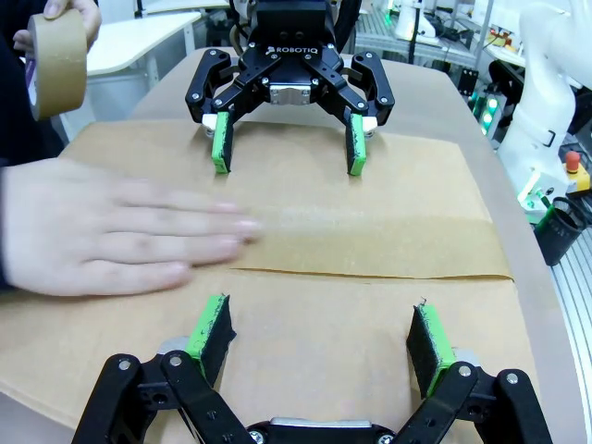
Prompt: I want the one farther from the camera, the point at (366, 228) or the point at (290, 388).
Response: The point at (366, 228).

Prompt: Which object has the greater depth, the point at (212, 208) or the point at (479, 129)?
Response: The point at (479, 129).

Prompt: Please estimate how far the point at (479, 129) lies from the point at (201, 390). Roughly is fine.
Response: 57 cm.

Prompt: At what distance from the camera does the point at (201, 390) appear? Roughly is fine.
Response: 8 cm.

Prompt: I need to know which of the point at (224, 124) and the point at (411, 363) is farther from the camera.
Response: The point at (224, 124).

